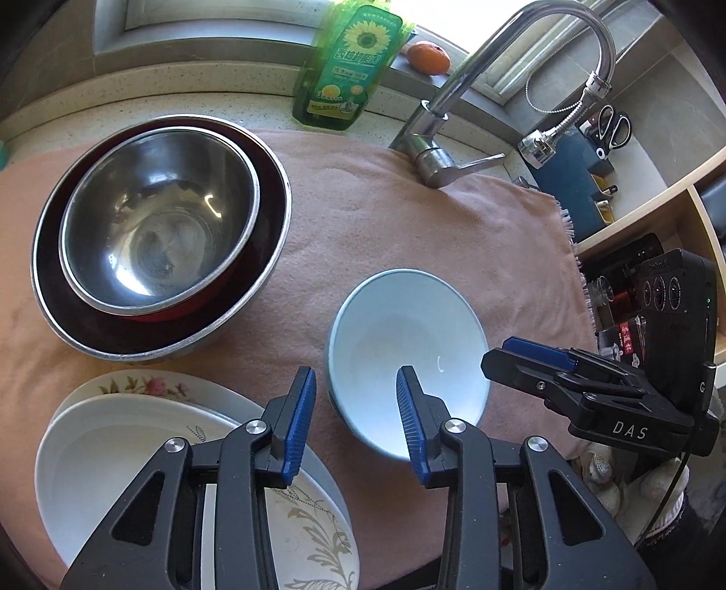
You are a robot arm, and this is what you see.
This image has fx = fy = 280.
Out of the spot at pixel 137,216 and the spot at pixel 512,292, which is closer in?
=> spot at pixel 137,216
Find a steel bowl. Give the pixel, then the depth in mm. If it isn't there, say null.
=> 154,218, 128 mm
